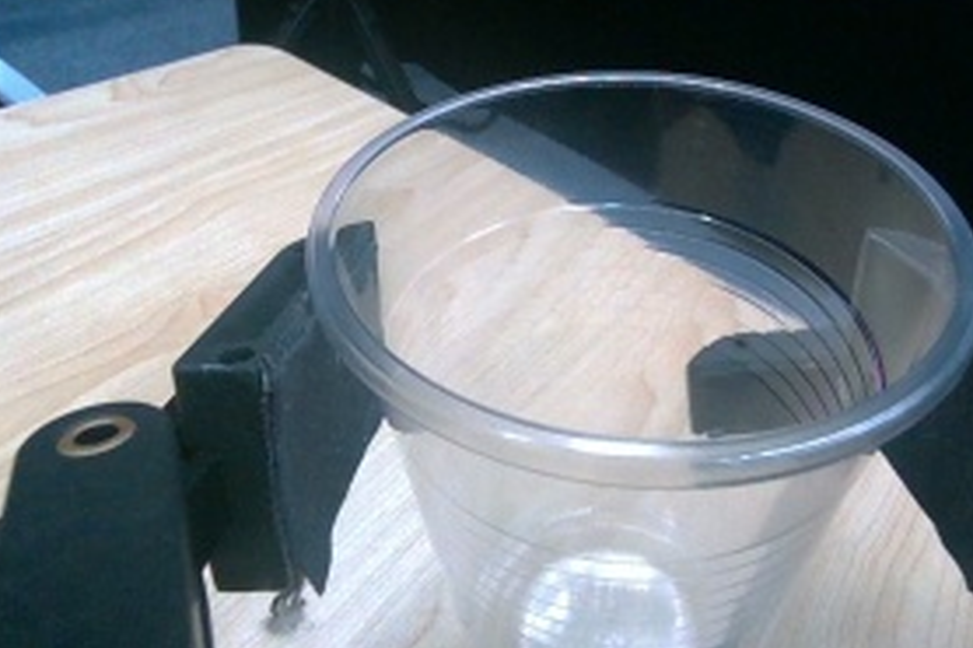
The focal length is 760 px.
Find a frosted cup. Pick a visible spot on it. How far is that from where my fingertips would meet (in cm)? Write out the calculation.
Where the fingertips would meet: at (610, 306), depth ≈ 11.4 cm
Frosted cup: at (652, 309), depth ≈ 14.1 cm
Forward = object depth - fingertip depth = 14.1 - 11.4 = 2.7 cm
Right of the fingertips ≈ 1.0 cm
Down from the fingertips ≈ 0.2 cm
Total distance = sqrt(forward^2 + right^2 + down^2) = sqrt(2.7^2 + 1.0^2 + 0.2^2) = 2.9 cm
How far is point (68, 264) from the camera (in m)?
0.314
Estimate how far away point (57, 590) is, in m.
0.052
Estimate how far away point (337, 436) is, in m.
0.086
